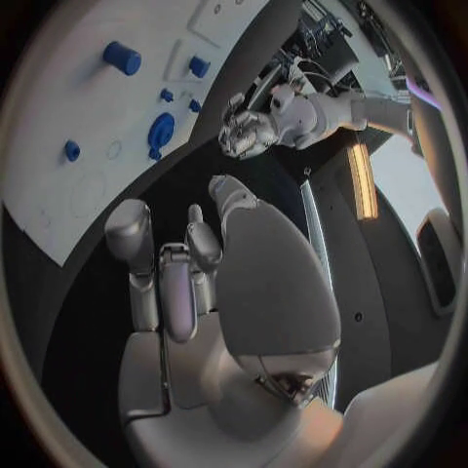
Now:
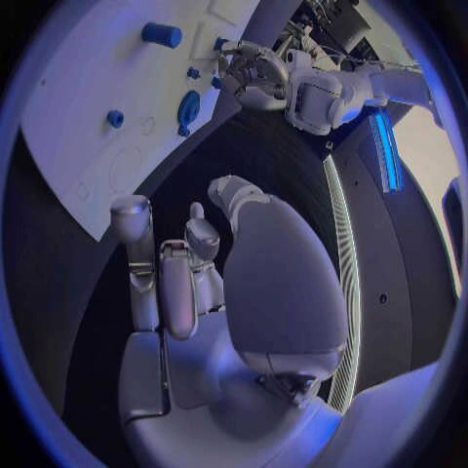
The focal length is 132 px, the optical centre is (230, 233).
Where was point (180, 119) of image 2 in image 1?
[151, 142]
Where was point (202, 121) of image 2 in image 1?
[176, 144]
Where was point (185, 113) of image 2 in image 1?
[157, 136]
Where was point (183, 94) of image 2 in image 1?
[155, 116]
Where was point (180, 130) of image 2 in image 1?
[151, 153]
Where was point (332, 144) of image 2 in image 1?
[310, 171]
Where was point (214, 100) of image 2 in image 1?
[191, 123]
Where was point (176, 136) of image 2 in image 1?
[147, 160]
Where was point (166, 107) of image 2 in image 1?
[134, 131]
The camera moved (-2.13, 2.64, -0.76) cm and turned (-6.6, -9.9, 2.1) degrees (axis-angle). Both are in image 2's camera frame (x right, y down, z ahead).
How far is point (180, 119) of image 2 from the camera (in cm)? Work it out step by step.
In image 1: (151, 142)
Lens distortion: too large to triangulate
Estimated depth ≈ 20.6 cm
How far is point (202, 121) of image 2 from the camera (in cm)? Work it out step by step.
In image 1: (176, 144)
Lens distortion: too large to triangulate
Estimated depth ≈ 31.6 cm
